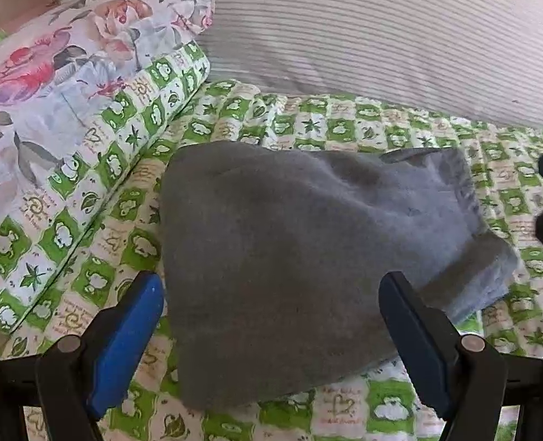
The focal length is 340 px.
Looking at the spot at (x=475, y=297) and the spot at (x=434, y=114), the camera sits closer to the spot at (x=475, y=297).
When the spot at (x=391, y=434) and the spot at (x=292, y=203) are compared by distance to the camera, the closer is the spot at (x=391, y=434).
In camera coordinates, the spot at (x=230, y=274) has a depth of ten inches.
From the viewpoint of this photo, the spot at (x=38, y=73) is nine inches away.
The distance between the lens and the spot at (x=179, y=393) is nine inches.
